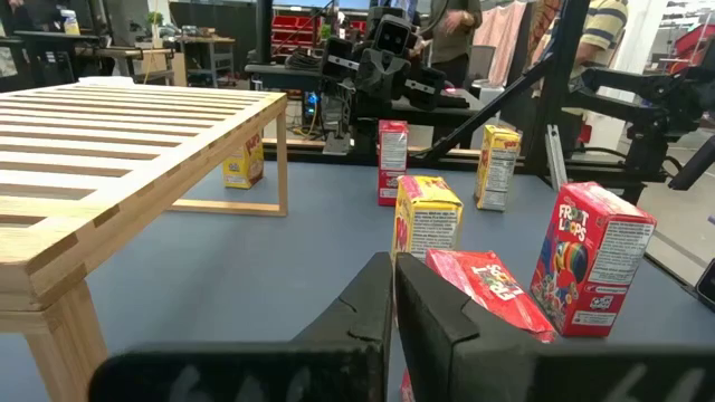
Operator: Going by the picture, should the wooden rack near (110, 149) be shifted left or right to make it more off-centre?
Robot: Left.
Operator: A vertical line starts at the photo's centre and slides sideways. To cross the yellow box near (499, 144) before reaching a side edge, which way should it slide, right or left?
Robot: Right.
